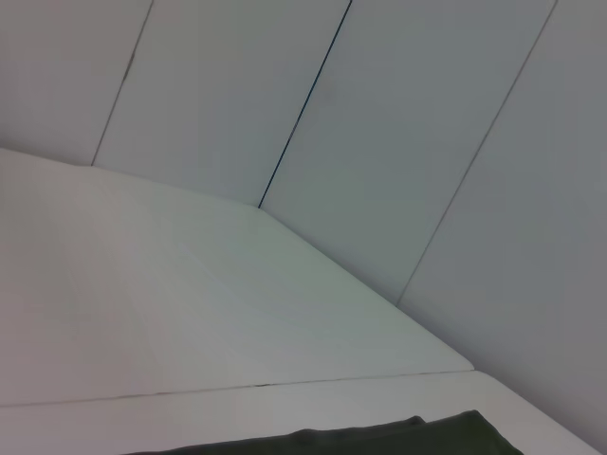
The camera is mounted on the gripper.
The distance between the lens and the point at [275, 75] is 1135 millimeters.
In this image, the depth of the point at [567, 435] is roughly 767 millimeters.
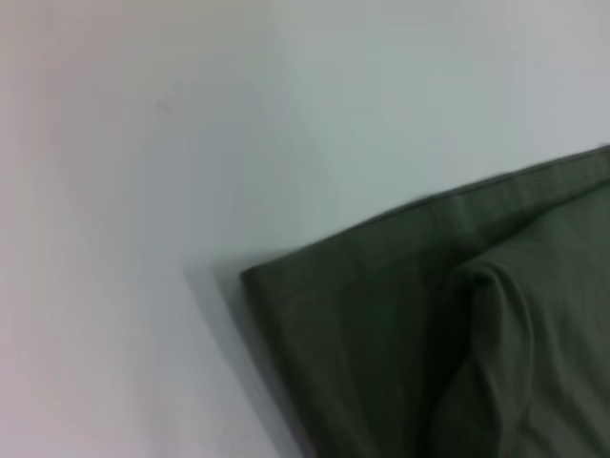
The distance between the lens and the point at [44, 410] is 151 millimeters.
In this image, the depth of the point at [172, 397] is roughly 172 millimeters.
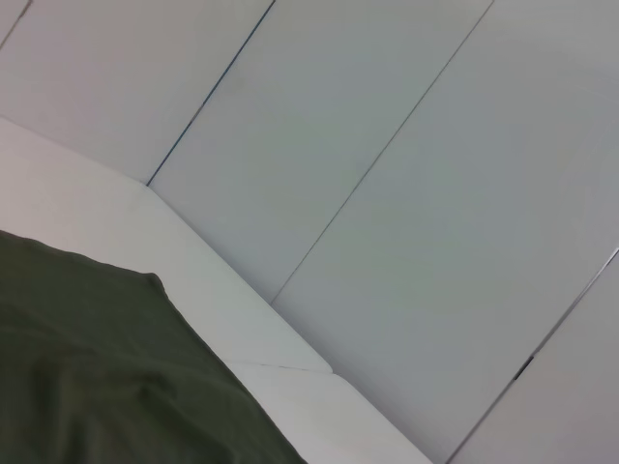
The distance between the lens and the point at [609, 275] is 819 millimeters.
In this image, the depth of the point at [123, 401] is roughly 446 millimeters.
